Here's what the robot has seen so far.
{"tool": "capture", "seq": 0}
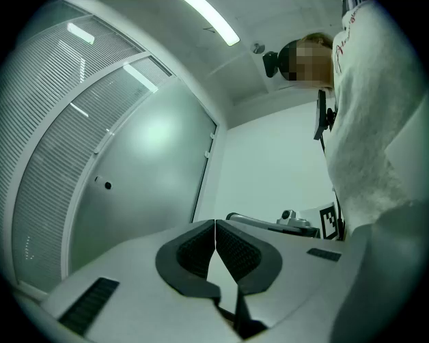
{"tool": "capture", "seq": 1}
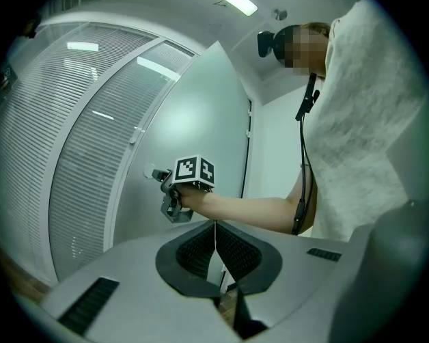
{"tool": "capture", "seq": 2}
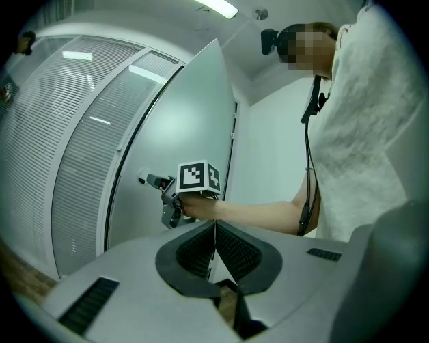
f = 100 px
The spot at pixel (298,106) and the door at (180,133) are 1186 millimeters apart.
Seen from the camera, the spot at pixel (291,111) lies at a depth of 845 millimeters.
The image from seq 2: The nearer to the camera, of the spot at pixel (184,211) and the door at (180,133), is the spot at pixel (184,211).
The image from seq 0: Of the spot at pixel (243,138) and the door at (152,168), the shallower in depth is the door at (152,168).
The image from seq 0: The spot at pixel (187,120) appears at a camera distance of 1014 millimeters.
